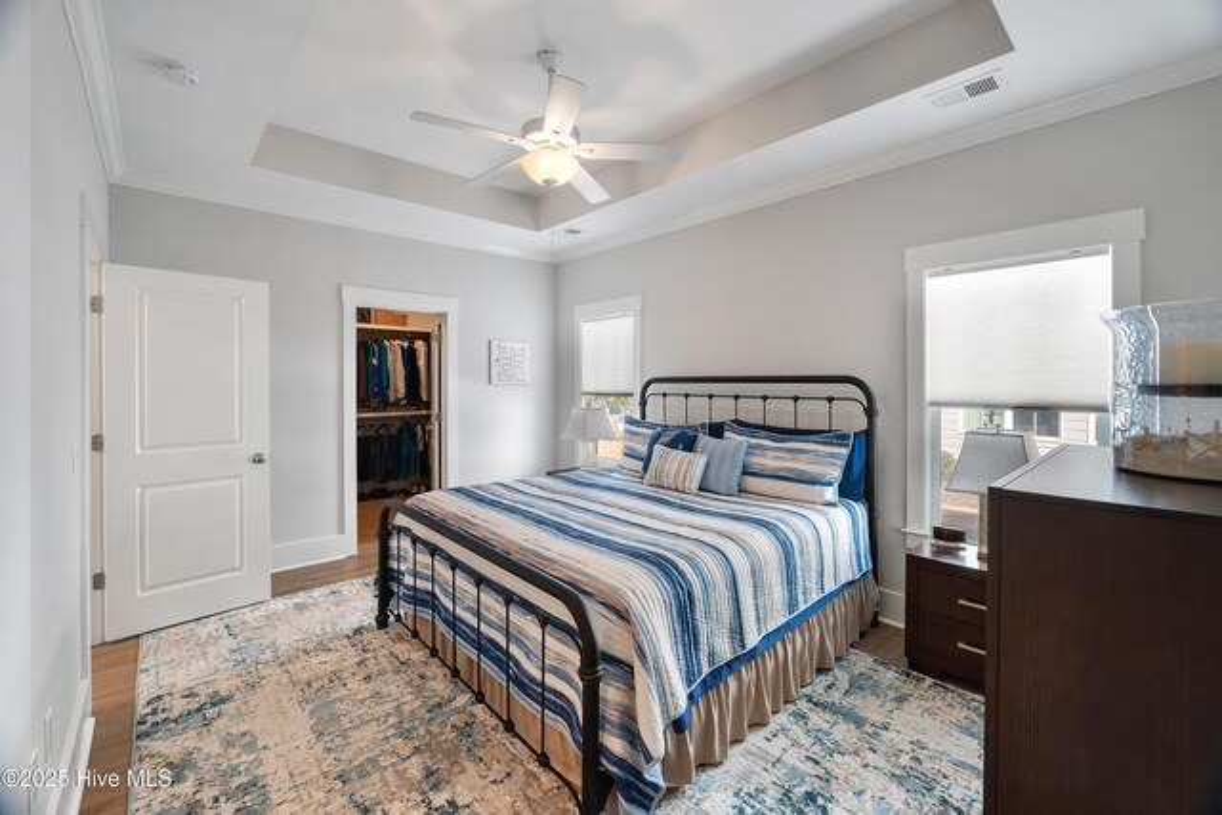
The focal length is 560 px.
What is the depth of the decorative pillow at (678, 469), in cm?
334.8
